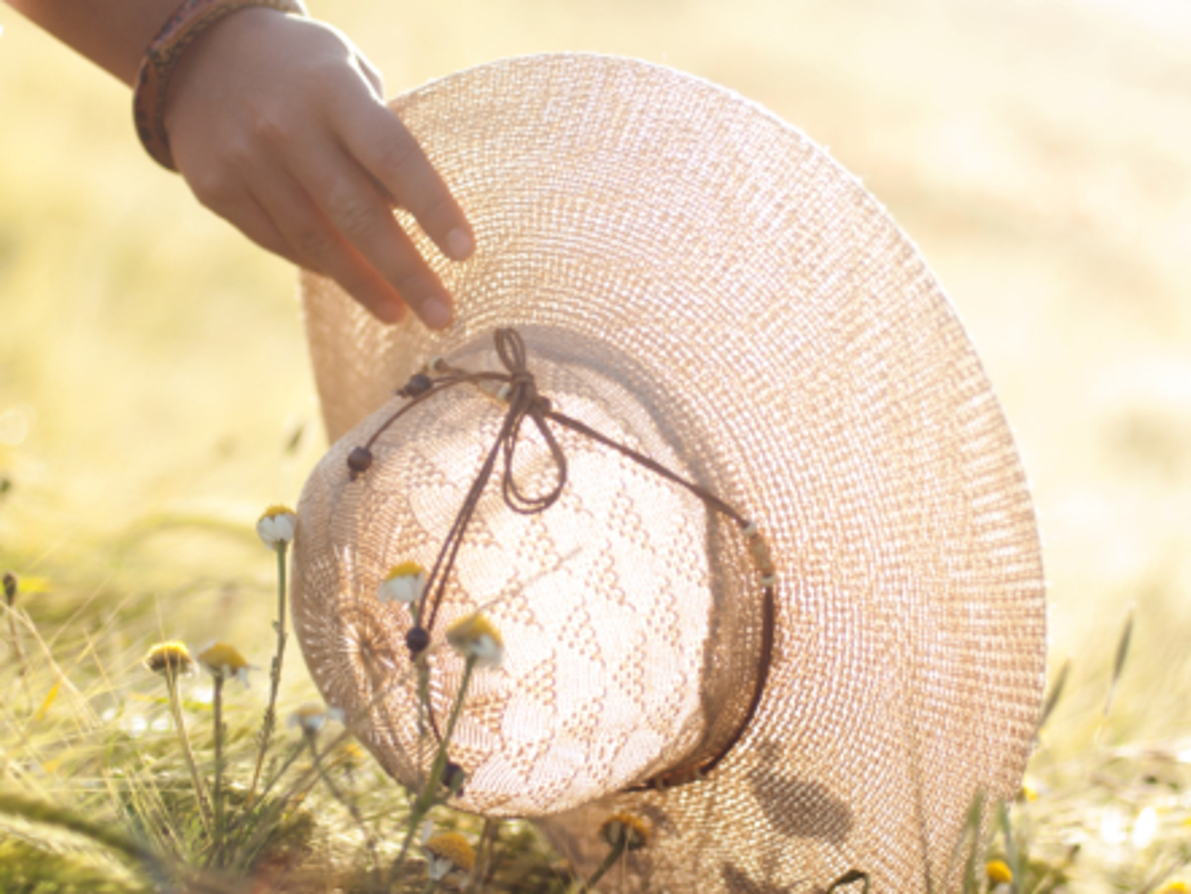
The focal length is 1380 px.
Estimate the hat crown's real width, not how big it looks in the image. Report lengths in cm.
18.4 cm
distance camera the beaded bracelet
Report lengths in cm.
54.5 cm
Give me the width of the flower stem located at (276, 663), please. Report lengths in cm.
0.2 cm
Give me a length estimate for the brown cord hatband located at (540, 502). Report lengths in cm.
19.0 cm
